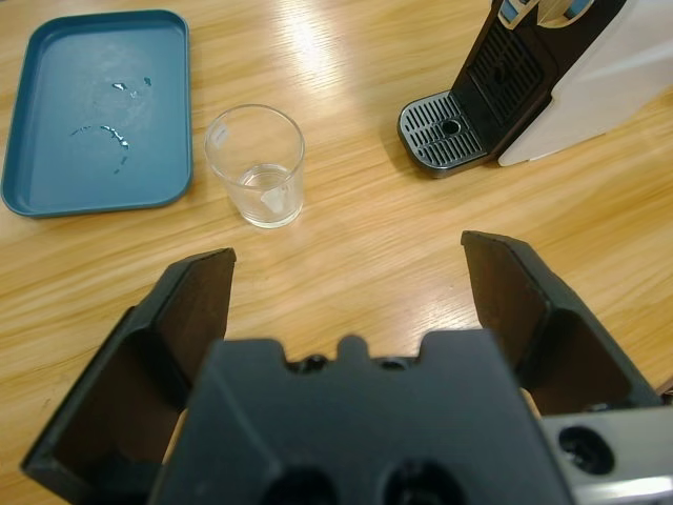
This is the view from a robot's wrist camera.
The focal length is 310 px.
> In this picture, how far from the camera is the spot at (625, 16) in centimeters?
17.4
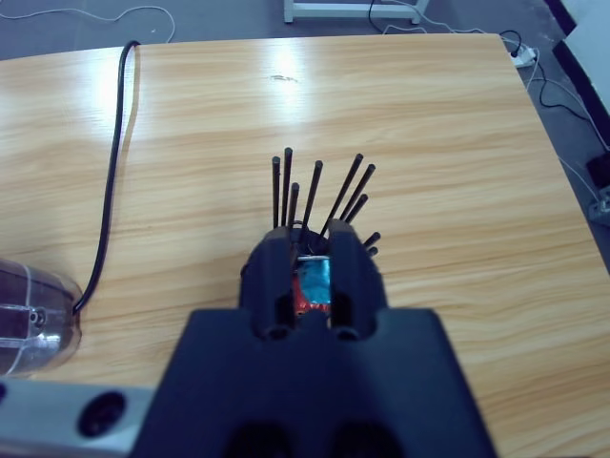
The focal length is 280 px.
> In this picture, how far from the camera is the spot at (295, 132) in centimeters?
37.2
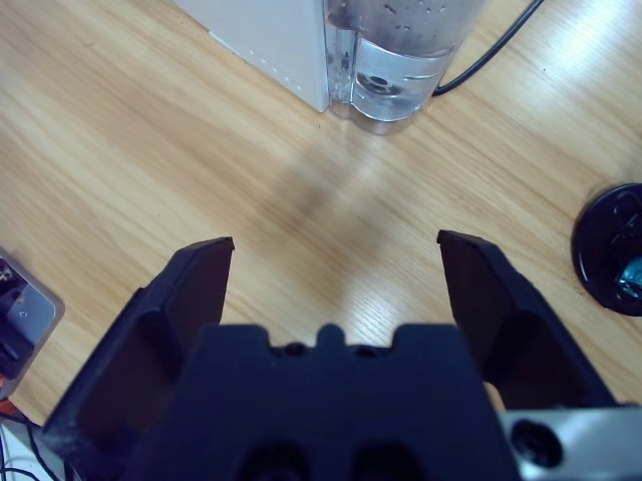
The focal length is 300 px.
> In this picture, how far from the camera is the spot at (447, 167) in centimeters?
25.3
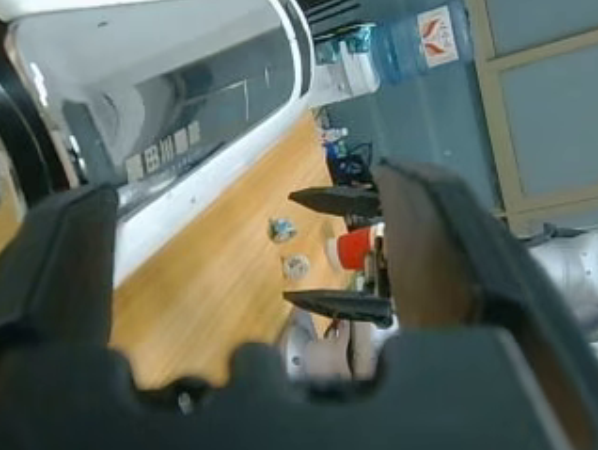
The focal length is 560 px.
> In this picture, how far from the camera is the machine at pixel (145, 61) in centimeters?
14.8
